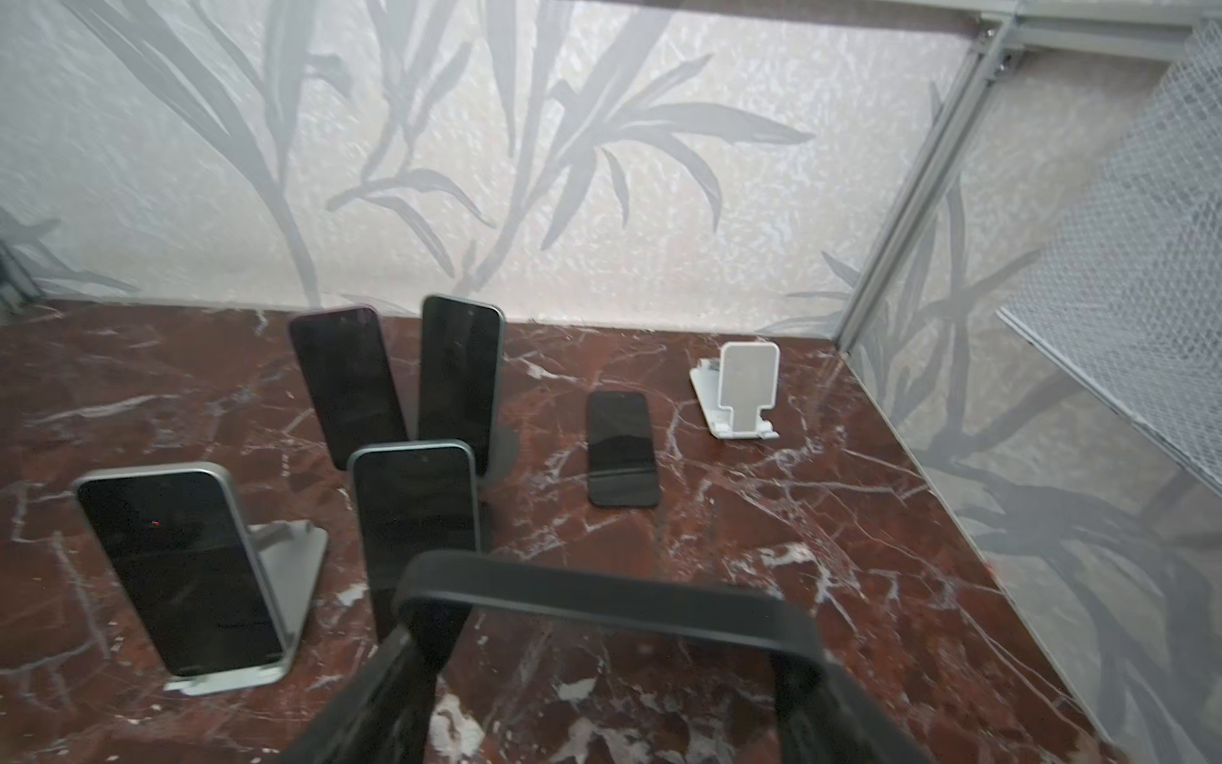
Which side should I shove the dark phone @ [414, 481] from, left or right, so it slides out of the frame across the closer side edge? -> right
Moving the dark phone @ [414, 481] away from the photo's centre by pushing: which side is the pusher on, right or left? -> right
